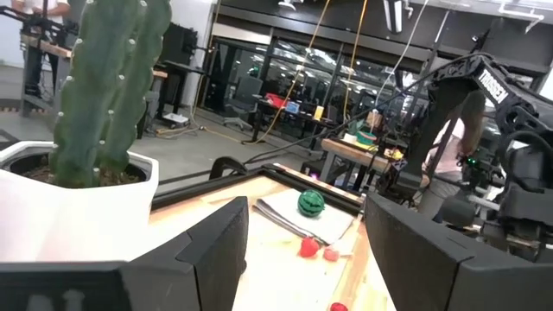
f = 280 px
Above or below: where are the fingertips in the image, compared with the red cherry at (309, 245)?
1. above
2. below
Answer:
1.
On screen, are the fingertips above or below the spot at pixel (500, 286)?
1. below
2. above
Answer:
2.
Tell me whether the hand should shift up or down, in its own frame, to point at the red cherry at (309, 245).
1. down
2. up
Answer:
1.
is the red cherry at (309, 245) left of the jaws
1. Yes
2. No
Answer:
2.
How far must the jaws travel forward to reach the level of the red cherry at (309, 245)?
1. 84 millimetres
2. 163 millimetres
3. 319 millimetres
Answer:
3.
